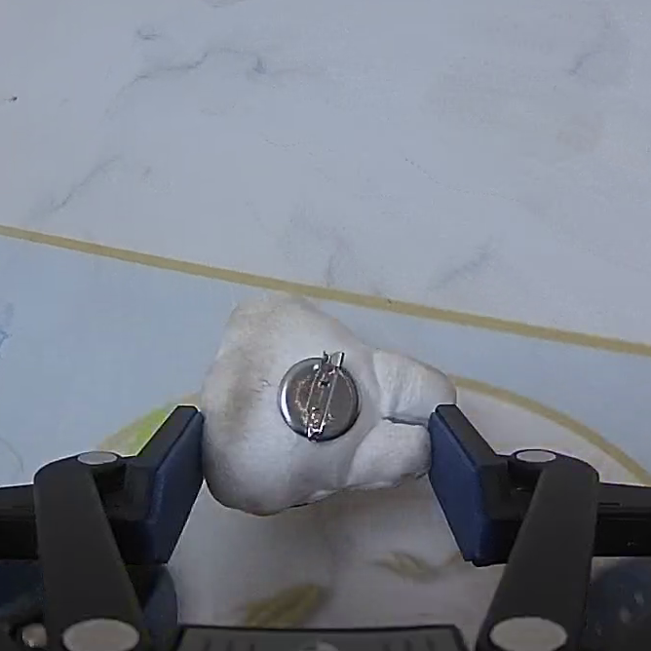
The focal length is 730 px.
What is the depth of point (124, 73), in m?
0.30
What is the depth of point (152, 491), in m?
0.10
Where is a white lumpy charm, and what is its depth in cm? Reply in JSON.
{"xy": [265, 463], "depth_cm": 13.1}
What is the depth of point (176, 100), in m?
0.29
